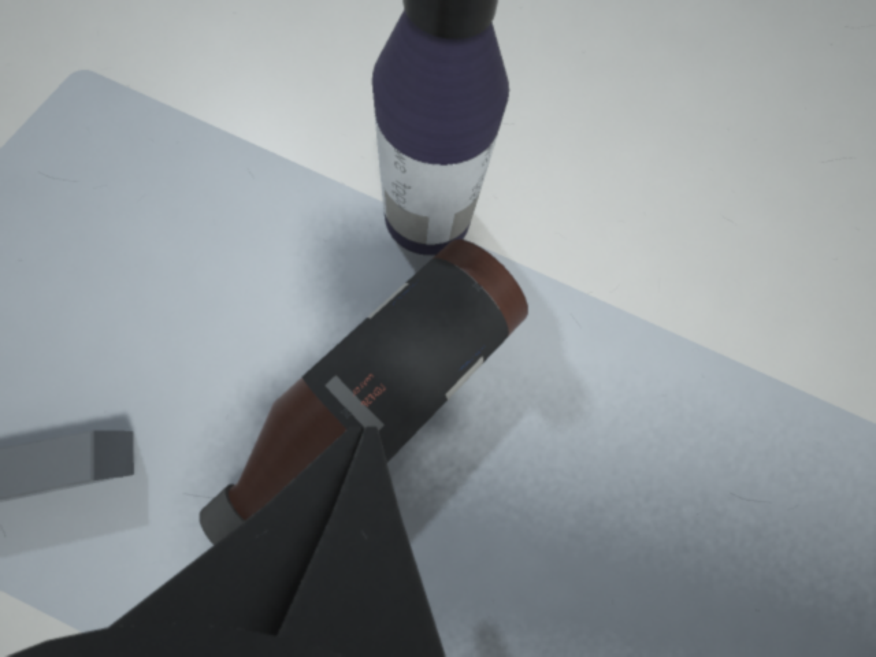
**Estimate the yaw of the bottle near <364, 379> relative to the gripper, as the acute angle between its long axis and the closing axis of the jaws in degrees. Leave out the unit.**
46

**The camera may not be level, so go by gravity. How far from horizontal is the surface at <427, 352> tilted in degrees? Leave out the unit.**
16

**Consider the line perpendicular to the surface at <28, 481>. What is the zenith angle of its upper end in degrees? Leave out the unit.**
0

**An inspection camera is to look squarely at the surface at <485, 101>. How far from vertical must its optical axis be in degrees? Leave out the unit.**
64

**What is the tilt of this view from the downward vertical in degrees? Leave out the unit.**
16

